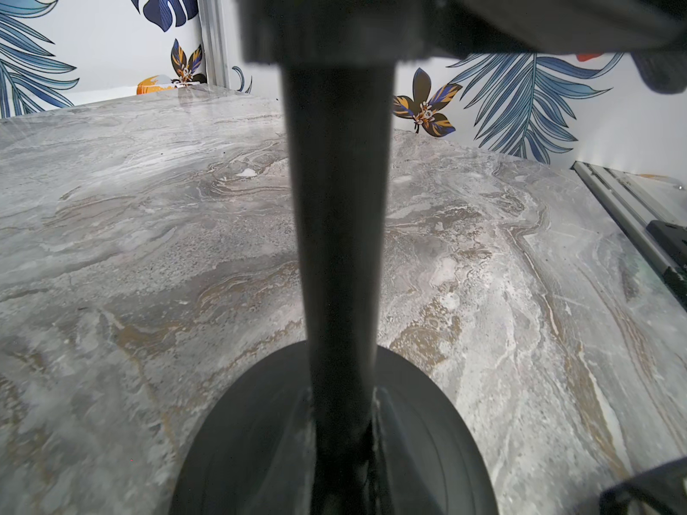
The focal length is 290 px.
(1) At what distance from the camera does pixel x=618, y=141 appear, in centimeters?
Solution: Close to 44.6 centimeters.
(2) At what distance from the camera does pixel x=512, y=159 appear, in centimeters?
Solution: Close to 45.5 centimeters.
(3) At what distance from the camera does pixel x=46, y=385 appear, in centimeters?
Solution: Close to 12.9 centimeters.
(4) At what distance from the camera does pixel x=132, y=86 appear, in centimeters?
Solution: Close to 49.4 centimeters.
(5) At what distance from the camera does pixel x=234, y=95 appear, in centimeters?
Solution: Close to 53.7 centimeters.
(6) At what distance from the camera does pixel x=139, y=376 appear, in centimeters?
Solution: Close to 13.7 centimeters.
